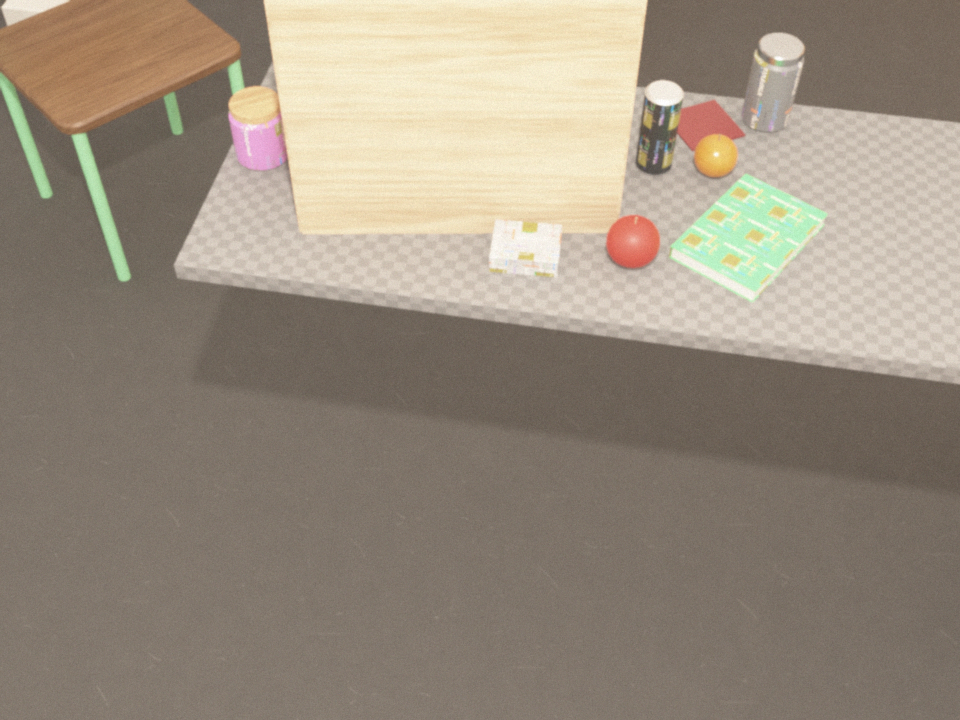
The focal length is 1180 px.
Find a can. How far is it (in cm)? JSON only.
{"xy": [658, 127], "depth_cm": 164.4}
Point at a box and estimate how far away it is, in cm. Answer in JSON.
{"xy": [525, 248], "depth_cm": 157.7}
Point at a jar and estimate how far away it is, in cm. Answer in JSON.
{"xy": [258, 128], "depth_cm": 165.6}
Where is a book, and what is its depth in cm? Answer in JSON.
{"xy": [748, 237], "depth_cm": 160.4}
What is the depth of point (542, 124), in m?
1.49
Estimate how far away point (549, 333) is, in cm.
266.8
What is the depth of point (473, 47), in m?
1.41
